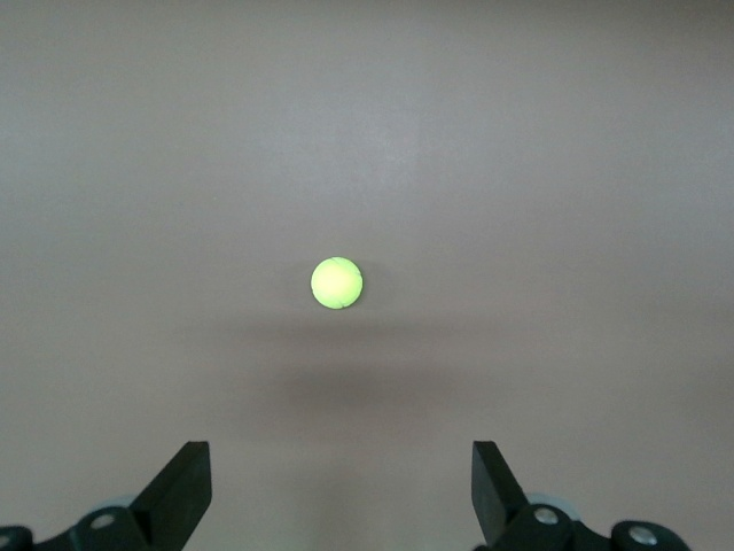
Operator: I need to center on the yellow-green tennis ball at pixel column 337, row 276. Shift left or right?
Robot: Left
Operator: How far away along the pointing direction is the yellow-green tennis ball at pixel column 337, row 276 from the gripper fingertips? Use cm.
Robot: 39.9 cm
